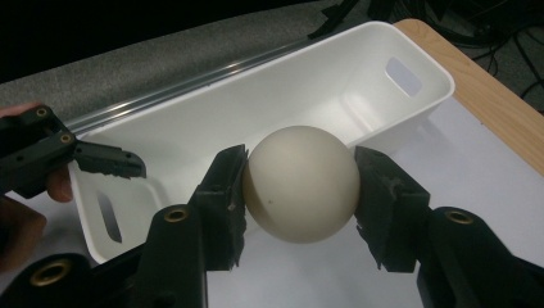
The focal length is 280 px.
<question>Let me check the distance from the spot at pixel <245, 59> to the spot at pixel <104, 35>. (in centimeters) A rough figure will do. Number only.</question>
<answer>56</answer>
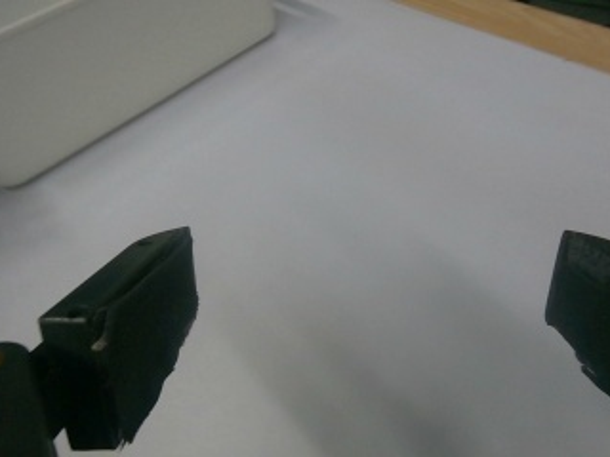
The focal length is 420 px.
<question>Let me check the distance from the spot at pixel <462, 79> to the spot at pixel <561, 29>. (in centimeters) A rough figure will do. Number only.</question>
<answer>14</answer>
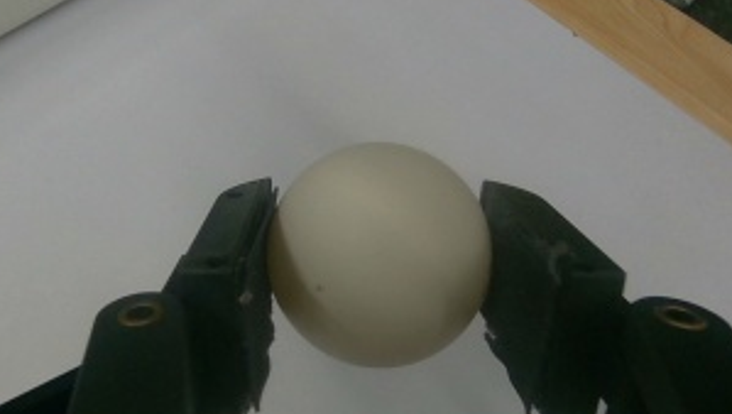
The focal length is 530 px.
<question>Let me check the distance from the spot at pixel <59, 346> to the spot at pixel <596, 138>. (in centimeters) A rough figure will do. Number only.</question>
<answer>29</answer>
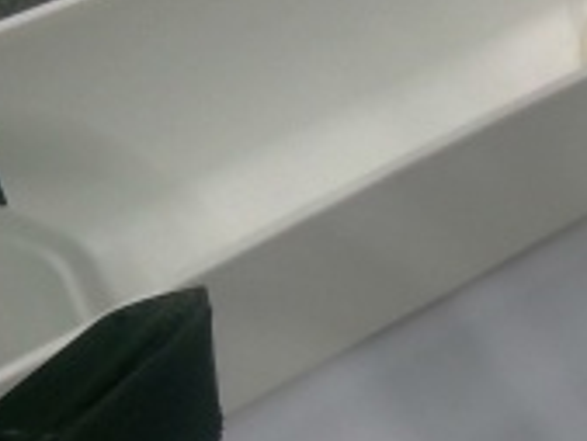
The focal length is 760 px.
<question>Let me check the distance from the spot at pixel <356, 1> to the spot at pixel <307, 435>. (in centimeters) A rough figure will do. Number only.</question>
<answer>15</answer>
